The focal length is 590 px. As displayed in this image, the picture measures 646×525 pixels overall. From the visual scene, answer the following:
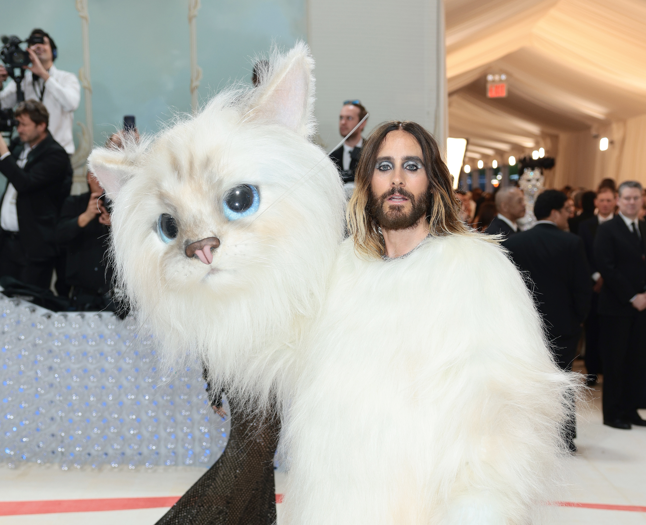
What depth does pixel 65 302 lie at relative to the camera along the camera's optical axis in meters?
3.37

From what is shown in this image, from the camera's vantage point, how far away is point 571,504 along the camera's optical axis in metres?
2.89

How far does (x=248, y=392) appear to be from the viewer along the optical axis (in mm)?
1399

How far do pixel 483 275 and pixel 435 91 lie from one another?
4.39 meters

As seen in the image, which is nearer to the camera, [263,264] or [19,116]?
[263,264]

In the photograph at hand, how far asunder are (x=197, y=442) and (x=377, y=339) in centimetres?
225

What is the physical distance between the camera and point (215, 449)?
3223mm

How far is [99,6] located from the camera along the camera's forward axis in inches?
215

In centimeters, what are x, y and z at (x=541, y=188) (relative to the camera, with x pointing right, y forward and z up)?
(194, 526, 65)

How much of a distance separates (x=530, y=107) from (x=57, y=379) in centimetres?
1068

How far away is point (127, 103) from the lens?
5535 millimetres

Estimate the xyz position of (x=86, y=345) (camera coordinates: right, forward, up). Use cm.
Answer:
(-128, 320, -45)

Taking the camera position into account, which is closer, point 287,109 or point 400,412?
point 400,412

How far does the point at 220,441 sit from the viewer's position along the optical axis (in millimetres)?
3227

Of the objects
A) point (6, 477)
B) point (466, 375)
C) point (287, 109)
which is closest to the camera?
point (466, 375)

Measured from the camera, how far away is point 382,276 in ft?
4.41

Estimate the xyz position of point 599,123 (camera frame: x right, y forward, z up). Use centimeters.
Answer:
(518, 1113, 260)

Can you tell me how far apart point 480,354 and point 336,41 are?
14.8ft

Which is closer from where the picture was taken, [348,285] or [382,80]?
[348,285]

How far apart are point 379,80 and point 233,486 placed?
4282 millimetres

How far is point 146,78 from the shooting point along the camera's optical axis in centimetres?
554

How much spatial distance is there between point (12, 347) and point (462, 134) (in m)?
12.7

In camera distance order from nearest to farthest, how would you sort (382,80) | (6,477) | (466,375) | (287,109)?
1. (466,375)
2. (287,109)
3. (6,477)
4. (382,80)
